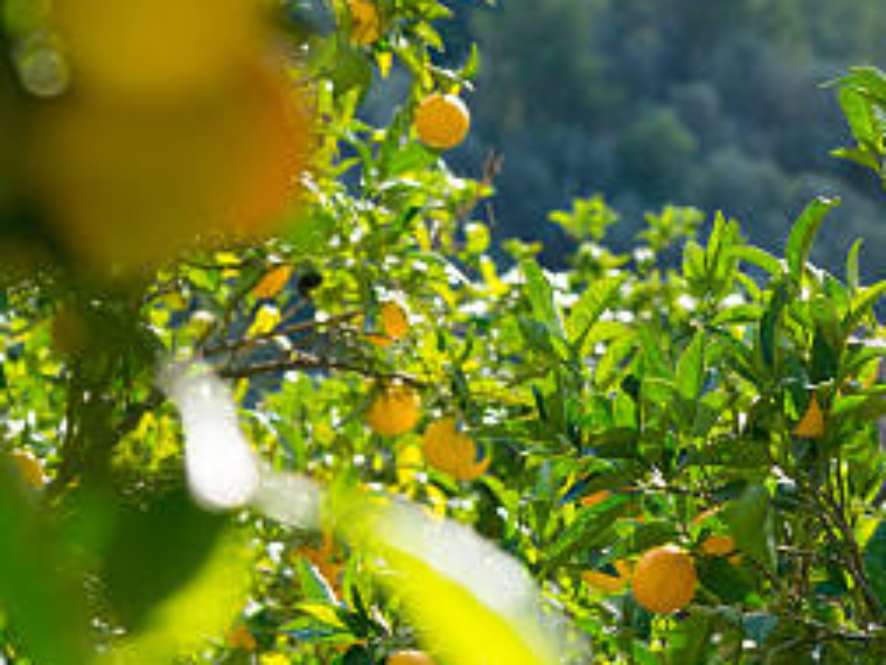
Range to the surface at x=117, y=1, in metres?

0.673 m.

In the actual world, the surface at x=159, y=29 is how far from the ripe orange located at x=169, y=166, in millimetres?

They're about 38 mm apart.

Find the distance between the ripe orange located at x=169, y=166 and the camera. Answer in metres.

Maybe 0.694 m.

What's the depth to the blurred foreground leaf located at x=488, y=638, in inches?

Looks like 27.4 in.

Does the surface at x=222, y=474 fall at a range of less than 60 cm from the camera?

nope

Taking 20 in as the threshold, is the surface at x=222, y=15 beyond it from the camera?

yep

